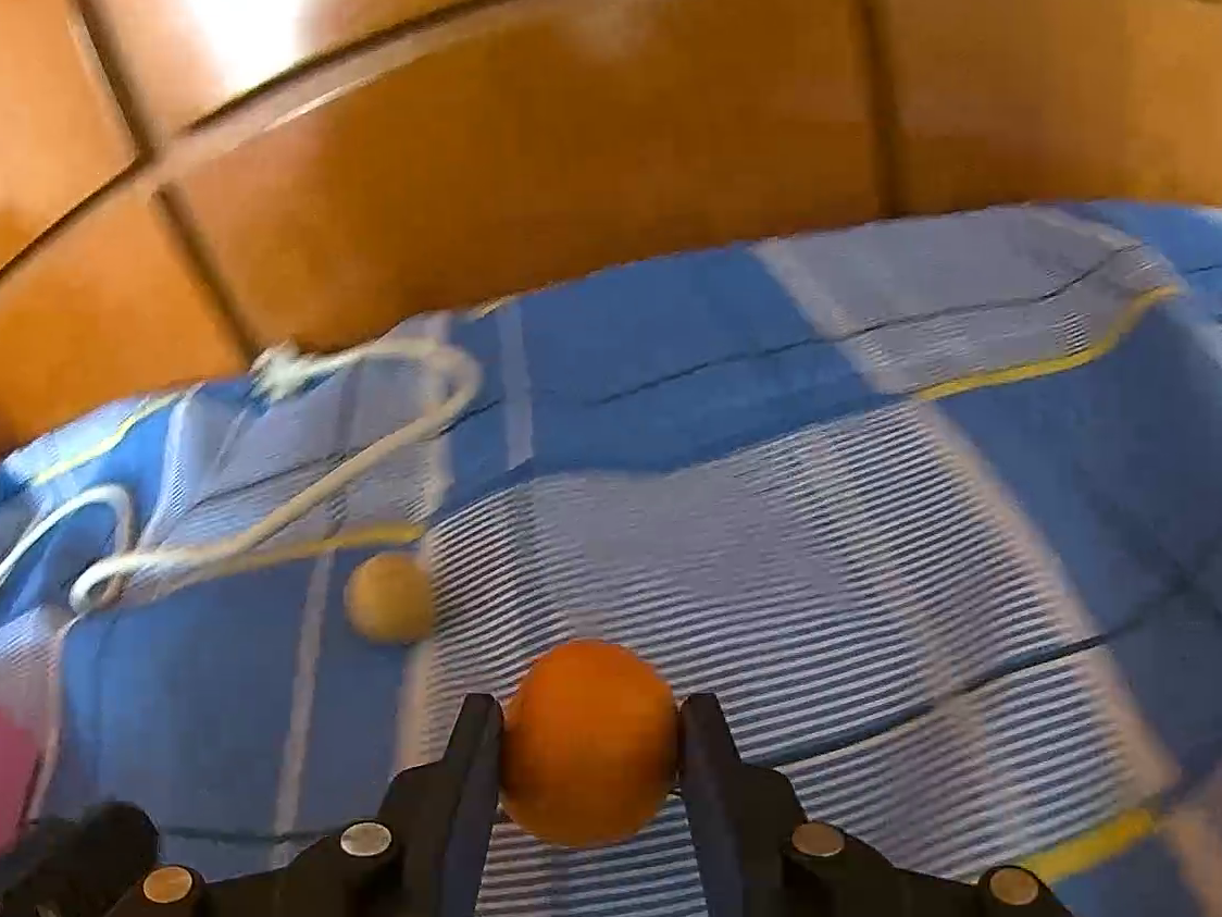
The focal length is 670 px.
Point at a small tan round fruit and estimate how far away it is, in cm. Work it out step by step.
Position in the image: (388, 599)
Opposite edges: (389, 553), (389, 643)
Span in pixels = 643 − 553 = 90 px
True span ≈ 2.7 cm
Depth = focal length × true span ÷ span in pixels = 670 × 2.7 ÷ 90 = 20.1 cm
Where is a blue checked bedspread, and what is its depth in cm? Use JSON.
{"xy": [930, 558], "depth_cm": 16.8}
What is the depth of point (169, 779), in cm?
17.5
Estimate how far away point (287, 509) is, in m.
0.210
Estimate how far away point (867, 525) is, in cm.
18.2
